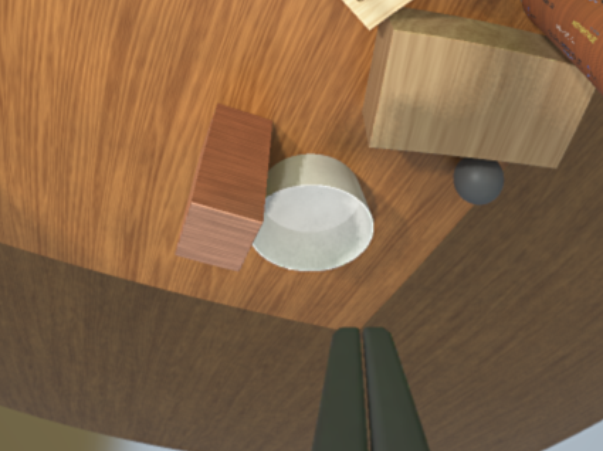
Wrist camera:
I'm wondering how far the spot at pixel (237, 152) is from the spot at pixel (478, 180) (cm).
around 18 centimetres
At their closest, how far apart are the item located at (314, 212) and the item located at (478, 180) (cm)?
around 7 centimetres
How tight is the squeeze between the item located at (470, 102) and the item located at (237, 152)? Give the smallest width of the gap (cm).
around 7 centimetres
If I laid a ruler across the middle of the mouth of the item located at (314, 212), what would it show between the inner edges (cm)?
around 10 centimetres
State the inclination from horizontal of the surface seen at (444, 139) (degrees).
around 0°
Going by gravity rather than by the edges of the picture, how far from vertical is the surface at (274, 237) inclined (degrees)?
around 9°
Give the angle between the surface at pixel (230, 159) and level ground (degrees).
around 90°
